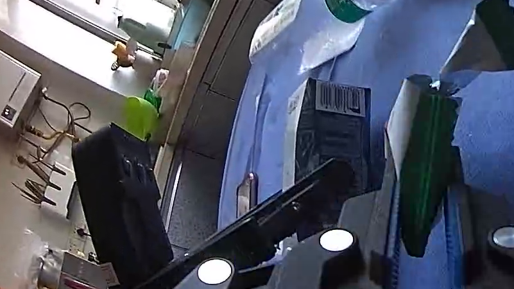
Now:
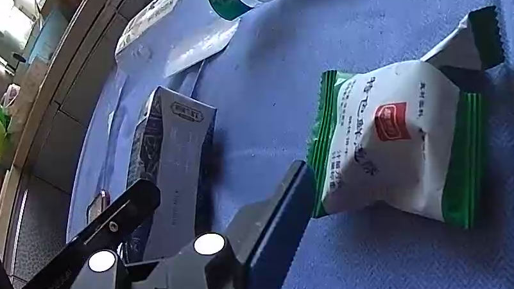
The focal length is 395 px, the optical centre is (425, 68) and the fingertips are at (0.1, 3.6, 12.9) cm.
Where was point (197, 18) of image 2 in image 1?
[320, 22]
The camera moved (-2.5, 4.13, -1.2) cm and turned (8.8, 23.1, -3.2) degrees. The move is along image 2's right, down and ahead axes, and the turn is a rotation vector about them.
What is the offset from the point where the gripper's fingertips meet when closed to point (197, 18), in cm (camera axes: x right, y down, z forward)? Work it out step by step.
Match in image 1: (320, 22)
Lens distortion: too large to triangulate
Estimated depth ≈ 27.7 cm
Right of the camera ≈ -18.3 cm
Down from the camera ≈ -4.0 cm
From the fingertips = (right, down, depth) - fingertips = (-18.3, -4.0, 27.7) - (0.1, 3.6, 12.9) = (-18.4, -7.6, 14.8) cm
Between the fingers? no
